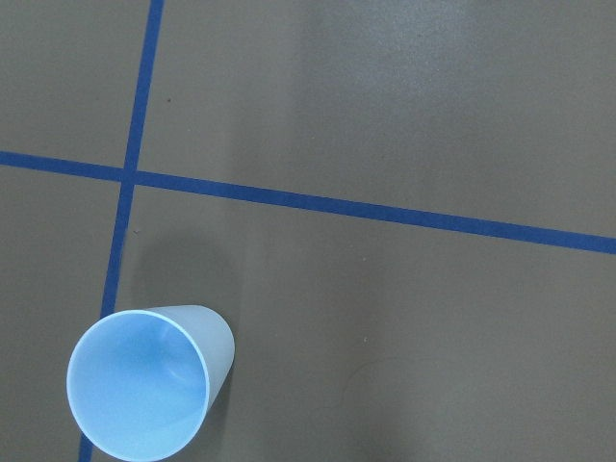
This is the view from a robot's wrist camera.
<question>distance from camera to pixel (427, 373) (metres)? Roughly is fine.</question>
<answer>0.29</answer>
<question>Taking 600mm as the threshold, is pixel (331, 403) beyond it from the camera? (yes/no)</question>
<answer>No.</answer>
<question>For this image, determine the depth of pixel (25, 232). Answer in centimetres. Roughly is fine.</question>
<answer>32</answer>
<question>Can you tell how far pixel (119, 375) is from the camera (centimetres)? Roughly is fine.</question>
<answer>27</answer>
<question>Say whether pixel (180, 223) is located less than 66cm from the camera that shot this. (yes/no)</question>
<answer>Yes.</answer>
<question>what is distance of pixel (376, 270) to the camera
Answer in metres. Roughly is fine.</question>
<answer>0.30</answer>
